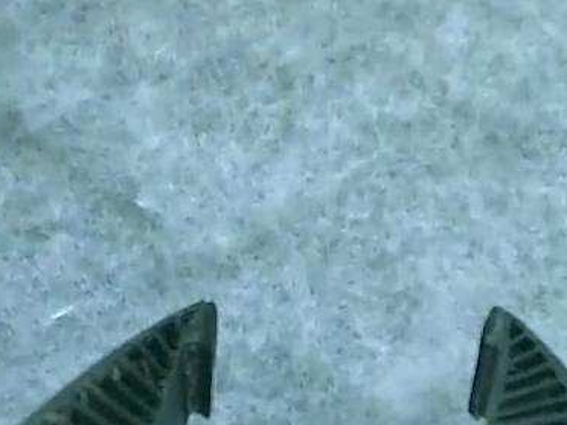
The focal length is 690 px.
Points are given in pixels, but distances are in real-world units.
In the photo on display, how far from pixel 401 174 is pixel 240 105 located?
1.49 inches

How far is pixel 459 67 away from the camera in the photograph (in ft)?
0.493

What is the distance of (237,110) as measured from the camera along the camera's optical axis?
0.149 meters

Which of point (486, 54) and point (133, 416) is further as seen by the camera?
point (486, 54)

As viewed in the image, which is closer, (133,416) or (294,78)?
(133,416)

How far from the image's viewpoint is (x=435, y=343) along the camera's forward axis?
5.47 inches

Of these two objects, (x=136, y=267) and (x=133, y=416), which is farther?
(x=136, y=267)

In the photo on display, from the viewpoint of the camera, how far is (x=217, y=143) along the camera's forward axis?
0.148 m

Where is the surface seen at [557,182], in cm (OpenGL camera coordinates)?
(5.7, 0.6, -14.5)

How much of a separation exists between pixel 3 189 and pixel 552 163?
0.383 feet

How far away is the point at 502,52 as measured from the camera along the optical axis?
151 millimetres

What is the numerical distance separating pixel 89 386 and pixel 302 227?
0.060m

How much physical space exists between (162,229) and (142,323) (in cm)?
2.0

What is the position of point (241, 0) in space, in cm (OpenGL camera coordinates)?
(-1.0, 4.8, -15.5)

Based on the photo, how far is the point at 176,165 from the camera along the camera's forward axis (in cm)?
14.7

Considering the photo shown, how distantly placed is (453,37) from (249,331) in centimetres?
7.8

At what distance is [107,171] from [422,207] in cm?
6.8

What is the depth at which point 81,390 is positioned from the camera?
0.096 m

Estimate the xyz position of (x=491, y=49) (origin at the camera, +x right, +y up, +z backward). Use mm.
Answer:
(46, 36, -151)

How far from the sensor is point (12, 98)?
15.1cm

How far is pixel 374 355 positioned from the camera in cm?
13.9
